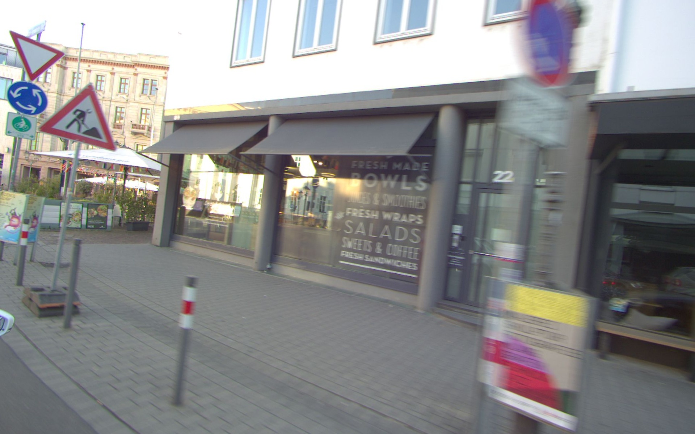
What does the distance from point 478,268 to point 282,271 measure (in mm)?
4688

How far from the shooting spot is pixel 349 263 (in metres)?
8.14

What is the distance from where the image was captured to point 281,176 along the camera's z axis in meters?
9.22

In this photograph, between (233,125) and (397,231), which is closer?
(397,231)

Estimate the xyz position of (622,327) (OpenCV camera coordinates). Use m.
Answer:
(4.03, 1.42, 5.26)

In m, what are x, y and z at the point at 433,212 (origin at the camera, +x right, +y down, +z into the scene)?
(1.62, -0.27, 6.84)

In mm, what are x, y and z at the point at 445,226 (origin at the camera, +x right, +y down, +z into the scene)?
(1853, 7, 6839)

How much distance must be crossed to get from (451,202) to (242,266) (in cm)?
579

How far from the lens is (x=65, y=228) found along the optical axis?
12414 mm

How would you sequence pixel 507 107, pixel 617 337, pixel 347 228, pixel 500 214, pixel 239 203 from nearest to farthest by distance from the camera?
pixel 507 107, pixel 617 337, pixel 500 214, pixel 347 228, pixel 239 203

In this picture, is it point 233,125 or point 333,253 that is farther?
point 233,125

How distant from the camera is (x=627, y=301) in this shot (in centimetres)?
595

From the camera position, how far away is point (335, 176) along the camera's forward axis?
10143 millimetres

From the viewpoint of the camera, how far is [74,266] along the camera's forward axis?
733 centimetres

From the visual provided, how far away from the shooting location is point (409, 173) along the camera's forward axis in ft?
24.6

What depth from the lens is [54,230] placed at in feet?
40.0

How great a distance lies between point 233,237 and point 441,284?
1529cm

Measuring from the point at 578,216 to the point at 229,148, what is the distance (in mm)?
7402

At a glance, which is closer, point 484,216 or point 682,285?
point 484,216

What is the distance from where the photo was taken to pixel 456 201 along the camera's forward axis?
7.08 m

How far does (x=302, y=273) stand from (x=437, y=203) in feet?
12.3

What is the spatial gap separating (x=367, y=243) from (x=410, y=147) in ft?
8.12

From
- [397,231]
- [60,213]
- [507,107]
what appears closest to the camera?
[507,107]
